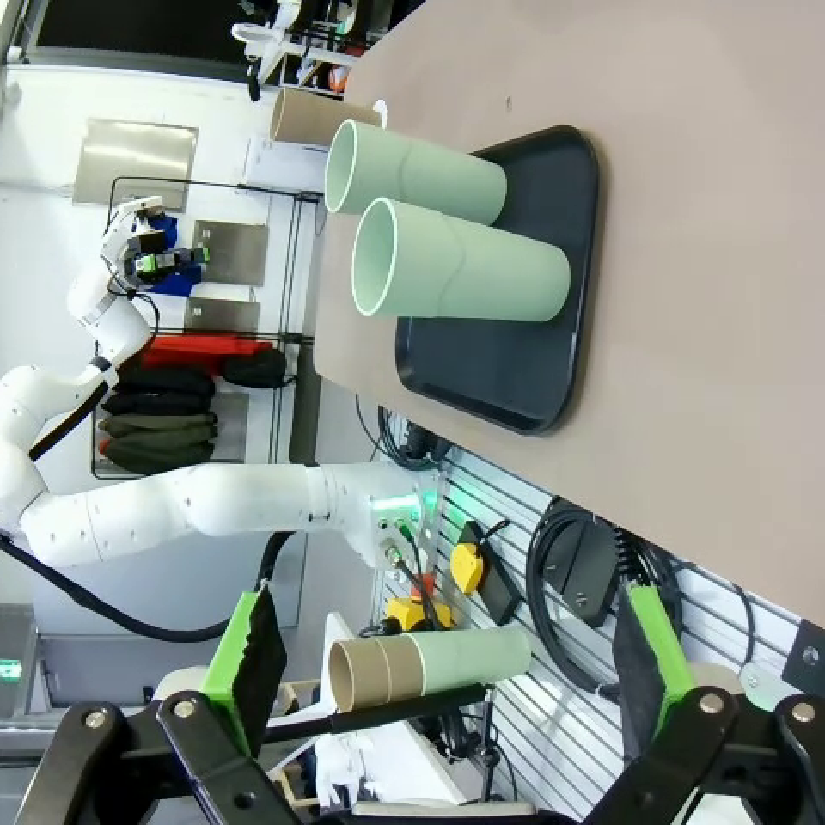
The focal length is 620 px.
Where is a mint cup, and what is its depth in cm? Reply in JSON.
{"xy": [423, 262], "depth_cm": 41.6}
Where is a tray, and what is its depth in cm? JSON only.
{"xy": [501, 370], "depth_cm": 57.8}
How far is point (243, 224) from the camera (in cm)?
405.8
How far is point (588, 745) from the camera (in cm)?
65.1
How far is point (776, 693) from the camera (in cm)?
43.3
